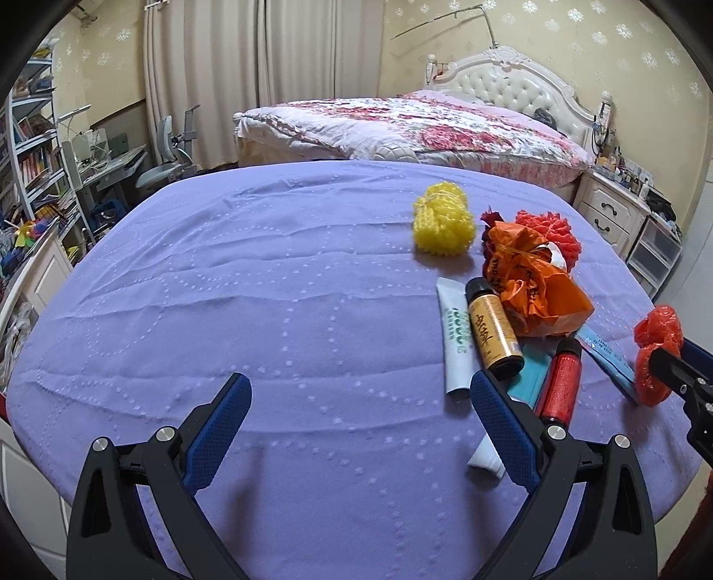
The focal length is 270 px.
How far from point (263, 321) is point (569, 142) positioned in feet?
6.337

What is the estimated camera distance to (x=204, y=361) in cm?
14.8

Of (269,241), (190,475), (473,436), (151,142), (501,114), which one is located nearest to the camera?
(190,475)

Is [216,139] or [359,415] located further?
[216,139]

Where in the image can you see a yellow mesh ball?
[443,225]

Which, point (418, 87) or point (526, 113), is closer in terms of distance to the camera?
point (526, 113)

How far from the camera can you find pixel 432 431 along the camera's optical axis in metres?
0.124

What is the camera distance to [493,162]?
2.251ft

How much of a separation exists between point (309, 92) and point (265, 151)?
1658 mm

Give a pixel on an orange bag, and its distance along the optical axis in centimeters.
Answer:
(530, 286), 15.3 centimeters

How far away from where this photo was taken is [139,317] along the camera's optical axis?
0.168 m

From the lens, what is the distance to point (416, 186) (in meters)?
0.338

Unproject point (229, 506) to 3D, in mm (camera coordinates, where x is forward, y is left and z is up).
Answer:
(91, 62, -98)

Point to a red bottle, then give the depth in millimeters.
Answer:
[562, 379], 121 millimeters

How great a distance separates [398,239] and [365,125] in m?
0.494

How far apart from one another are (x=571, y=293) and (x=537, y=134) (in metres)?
1.623

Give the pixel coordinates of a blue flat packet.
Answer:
(606, 357)

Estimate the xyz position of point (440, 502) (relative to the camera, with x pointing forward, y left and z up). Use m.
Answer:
(0.098, -0.037, -0.094)

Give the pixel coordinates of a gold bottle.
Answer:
[492, 334]

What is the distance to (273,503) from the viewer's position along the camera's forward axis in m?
0.096

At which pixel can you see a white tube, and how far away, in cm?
(454,341), 14.9 cm

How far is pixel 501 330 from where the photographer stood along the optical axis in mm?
145

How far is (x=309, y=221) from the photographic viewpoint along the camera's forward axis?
0.264 m
